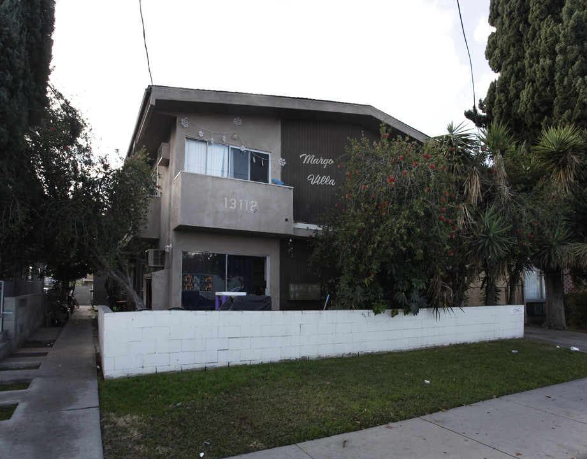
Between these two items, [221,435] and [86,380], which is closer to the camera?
[221,435]

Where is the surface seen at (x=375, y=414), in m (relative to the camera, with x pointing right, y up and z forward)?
(1.03, -2.34, 5.52)

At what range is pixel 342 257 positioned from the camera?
10195 millimetres

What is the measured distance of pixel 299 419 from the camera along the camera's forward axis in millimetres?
5227

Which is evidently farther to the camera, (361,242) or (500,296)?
(500,296)

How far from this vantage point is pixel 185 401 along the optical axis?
5691 millimetres

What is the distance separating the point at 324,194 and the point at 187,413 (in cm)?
917

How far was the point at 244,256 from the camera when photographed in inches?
478

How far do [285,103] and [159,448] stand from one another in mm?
10012

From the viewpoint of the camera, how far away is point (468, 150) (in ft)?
39.9

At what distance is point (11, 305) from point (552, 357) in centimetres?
1161

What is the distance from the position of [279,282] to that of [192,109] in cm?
529

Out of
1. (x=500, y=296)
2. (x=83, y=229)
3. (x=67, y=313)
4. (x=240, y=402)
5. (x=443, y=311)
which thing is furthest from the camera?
(x=500, y=296)

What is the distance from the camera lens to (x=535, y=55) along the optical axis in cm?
1692

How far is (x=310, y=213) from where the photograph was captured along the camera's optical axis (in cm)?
1320

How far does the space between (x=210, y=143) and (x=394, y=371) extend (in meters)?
7.68

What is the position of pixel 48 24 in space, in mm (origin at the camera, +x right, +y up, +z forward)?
(-3727, 3120, 6668)

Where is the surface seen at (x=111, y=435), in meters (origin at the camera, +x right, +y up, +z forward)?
(-1.93, -2.19, 4.66)

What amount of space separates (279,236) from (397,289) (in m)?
3.86

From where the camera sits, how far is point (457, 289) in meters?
12.2

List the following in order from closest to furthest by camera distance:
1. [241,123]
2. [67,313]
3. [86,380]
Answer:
[86,380] → [241,123] → [67,313]

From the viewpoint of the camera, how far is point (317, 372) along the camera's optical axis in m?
7.40
